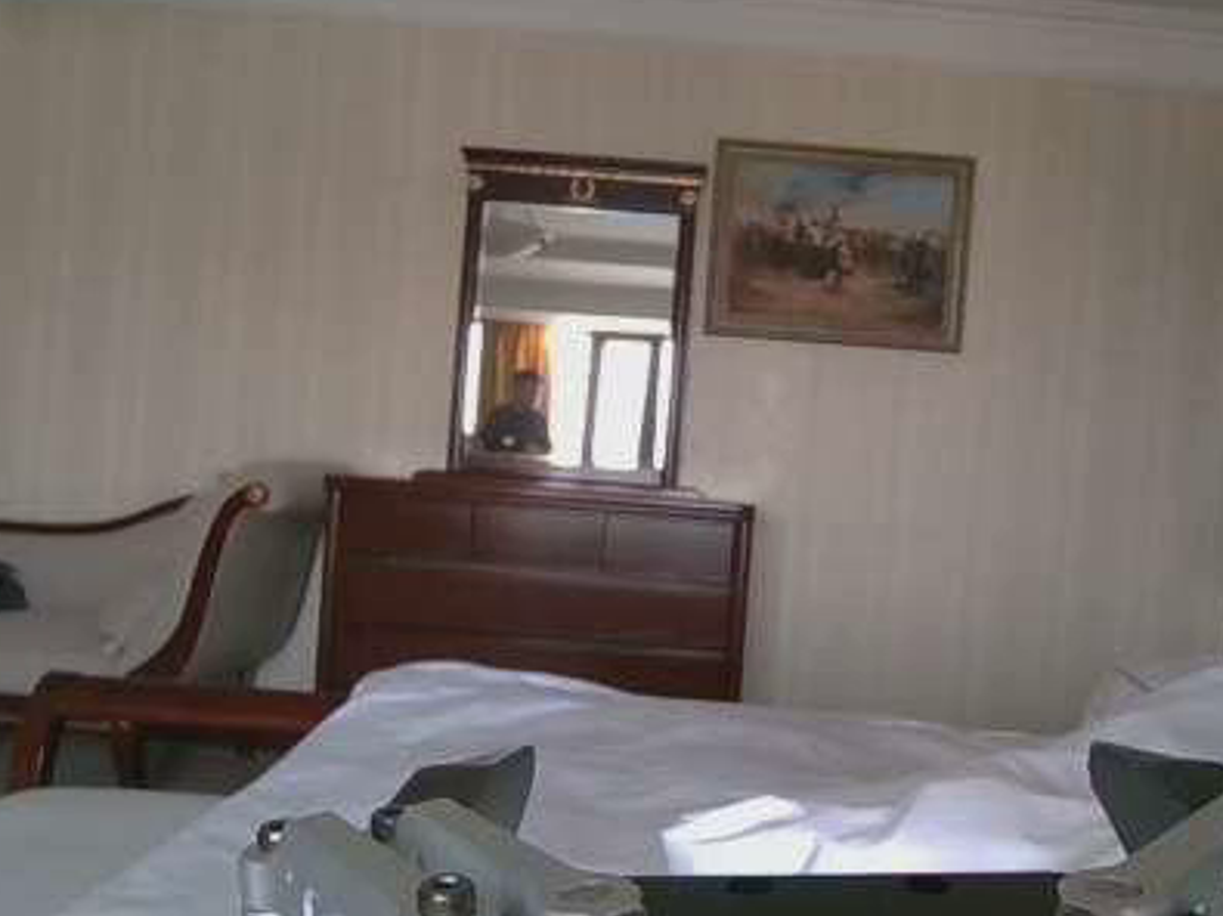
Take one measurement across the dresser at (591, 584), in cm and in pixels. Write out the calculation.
Real size ≈ 111.7 cm
Opposite edges: (325, 580), (746, 587)
Size in pixels = sqrt((746 - 325)^2 + (587 - 580)^2) = 421 px
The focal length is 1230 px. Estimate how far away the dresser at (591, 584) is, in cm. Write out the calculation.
Distance = focal length * real size / size in pixels = 1230 * 111.7 / 421 = 326.3 cm
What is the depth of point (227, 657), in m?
3.20
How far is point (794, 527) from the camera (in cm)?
373.5
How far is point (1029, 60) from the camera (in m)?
3.72
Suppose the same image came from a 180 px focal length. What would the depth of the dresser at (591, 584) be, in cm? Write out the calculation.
Distance = focal length * real size / size in pixels = 180 * 111.7 / 421 = 47.8 cm
